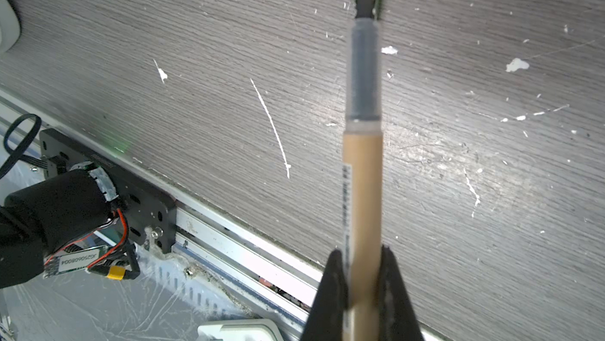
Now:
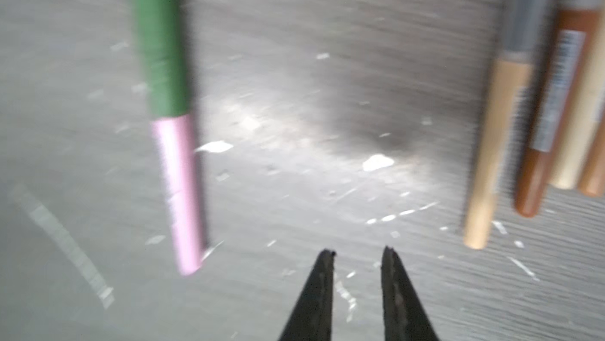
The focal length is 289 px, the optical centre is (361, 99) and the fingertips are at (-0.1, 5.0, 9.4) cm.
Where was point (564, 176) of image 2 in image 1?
out of view
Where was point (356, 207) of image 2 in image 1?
[493, 106]
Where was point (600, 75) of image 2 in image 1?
out of view
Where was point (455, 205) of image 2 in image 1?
[587, 108]
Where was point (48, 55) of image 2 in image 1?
out of view
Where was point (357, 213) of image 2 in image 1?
[493, 112]
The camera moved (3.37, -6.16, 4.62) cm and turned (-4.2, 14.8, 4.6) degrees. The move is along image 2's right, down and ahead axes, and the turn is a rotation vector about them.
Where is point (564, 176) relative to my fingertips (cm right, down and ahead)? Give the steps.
In image 1: out of view, so can't triangulate
Depth ≈ 11.4 cm
Right of the camera ≈ 8.1 cm
Down from the camera ≈ 2.9 cm
Offset = (right, down, depth) - fingertips = (8.1, 2.9, 11.4) - (-0.1, 5.0, 9.4) = (8.2, -2.1, 2.0) cm
Would the fingertips close on that exact spot? no
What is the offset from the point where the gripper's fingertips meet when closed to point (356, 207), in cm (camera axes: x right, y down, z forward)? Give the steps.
In image 1: (493, 106)
Lens distortion: small
Corrected for the turn = (493, 106) rotated by (4.2, -14.8, -4.6) degrees = (410, 78)
Parallax in y = 78 - 207 = -129 px
Pixels from centre = 78 - 99 = -21 px
Depth = (focal length × move down - pixels from centre × move ahead) / parallax = (289 × (-6.16) - (-21) × 4.62) / (-129) = (-1780.24 - (-97.02)) / (-129) = -1683.22 / (-129) = 13.0 cm
Right of the camera ≈ -0.2 cm
Down from the camera ≈ 4.5 cm
Offset = (right, down, depth) - fingertips = (-0.2, 4.5, 13.0) - (-0.1, 5.0, 9.4) = (-0.1, -0.5, 3.6) cm
Would the fingertips close on that exact spot? no
